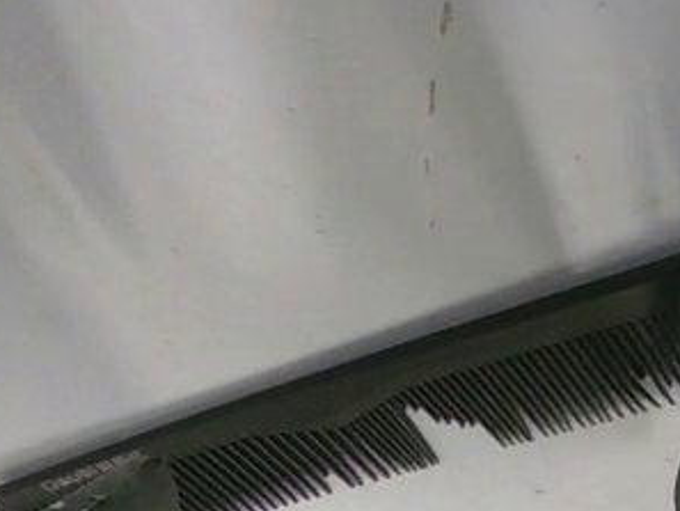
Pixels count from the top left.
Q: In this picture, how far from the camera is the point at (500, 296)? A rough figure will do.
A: 15 centimeters.
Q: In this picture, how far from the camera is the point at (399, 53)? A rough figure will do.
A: 13 centimeters.
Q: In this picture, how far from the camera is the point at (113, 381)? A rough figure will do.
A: 19 centimeters.
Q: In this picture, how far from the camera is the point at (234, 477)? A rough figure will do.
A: 19 centimeters.
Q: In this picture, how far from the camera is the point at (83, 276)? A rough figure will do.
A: 17 centimeters.
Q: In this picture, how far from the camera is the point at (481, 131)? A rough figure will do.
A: 13 centimeters.
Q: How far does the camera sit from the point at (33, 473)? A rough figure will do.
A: 21 centimeters.
